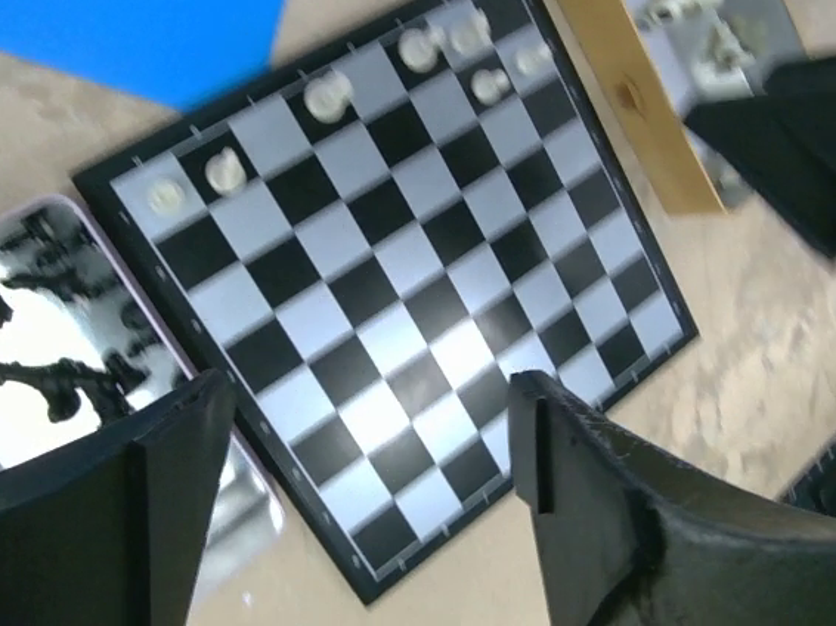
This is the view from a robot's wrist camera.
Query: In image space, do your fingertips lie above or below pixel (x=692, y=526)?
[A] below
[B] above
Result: B
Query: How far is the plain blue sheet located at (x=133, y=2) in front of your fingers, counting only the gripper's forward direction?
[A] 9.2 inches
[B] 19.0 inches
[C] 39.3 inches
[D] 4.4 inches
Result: A
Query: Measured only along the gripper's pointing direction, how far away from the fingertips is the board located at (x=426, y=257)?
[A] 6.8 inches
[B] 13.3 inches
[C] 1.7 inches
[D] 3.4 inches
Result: A
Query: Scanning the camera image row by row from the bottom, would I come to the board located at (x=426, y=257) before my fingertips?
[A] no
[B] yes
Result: A
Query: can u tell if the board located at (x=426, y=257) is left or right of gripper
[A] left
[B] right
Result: B
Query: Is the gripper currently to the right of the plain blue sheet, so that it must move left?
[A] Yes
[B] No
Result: A
